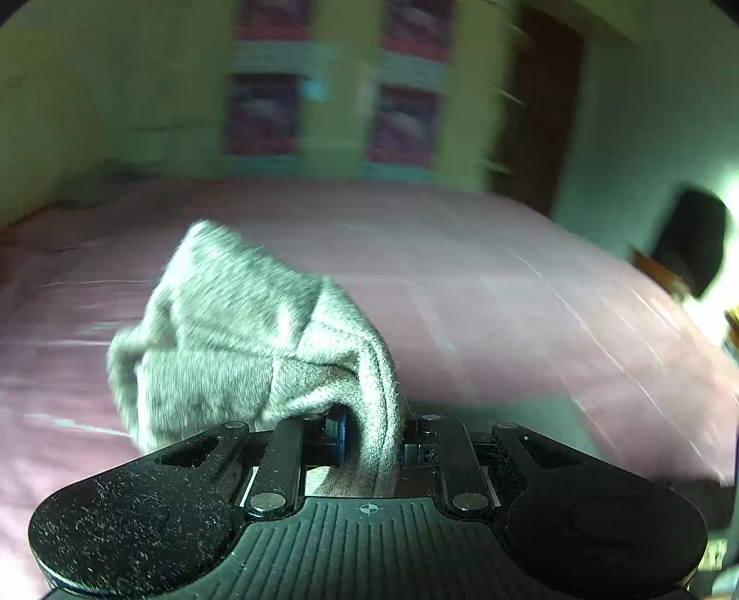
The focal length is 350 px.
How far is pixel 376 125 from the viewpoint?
1645 millimetres

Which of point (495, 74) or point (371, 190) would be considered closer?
point (371, 190)

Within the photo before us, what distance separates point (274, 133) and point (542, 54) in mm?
2121

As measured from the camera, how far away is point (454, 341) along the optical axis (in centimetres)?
42.7

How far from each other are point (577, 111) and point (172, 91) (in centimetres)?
300.7

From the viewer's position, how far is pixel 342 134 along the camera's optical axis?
1633 millimetres

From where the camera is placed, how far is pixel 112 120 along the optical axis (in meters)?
1.170

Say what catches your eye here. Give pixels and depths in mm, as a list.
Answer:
- dark door (530, 115): 2162 mm
- pink bedspread (507, 300): 533 mm
- grey pants (231, 332): 125 mm

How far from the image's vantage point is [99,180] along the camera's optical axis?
2.607ft

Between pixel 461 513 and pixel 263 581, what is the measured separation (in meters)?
0.040

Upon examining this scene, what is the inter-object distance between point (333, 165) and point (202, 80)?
34.27 inches

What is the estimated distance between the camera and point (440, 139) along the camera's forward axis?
1760 millimetres

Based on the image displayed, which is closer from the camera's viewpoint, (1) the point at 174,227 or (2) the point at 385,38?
(1) the point at 174,227

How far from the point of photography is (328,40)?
1.318m

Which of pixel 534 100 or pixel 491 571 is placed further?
pixel 534 100

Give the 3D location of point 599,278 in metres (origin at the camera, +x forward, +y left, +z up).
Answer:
(0.677, -0.543, 0.099)

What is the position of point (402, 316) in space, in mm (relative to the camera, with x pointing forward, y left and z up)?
(459, -46, 6)

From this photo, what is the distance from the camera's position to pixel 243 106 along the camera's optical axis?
1421 millimetres
